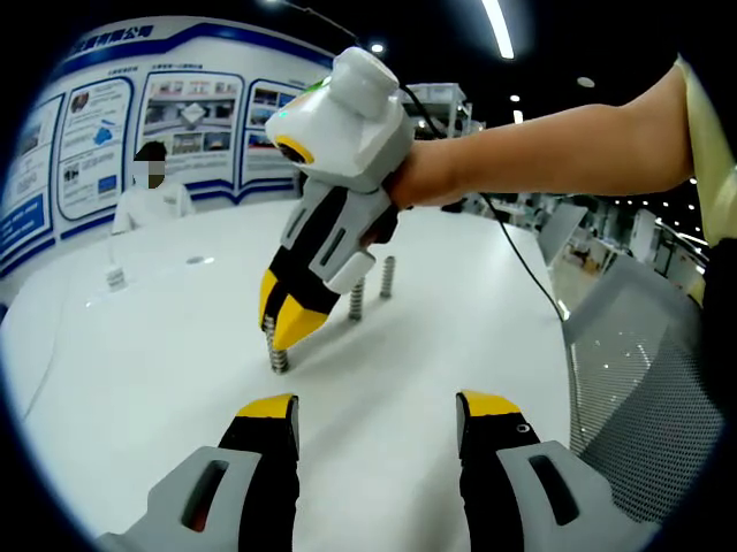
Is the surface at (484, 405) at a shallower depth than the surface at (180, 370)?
yes
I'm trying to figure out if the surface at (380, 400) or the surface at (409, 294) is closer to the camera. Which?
I'd say the surface at (380, 400).
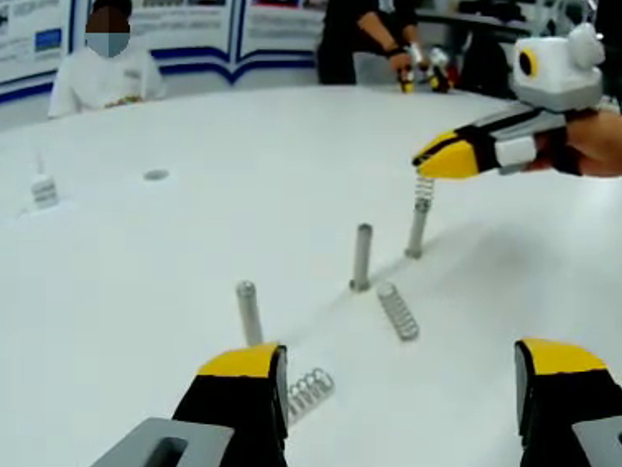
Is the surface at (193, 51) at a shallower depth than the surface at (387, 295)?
no
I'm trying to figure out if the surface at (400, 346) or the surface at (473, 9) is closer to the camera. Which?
I'd say the surface at (400, 346).
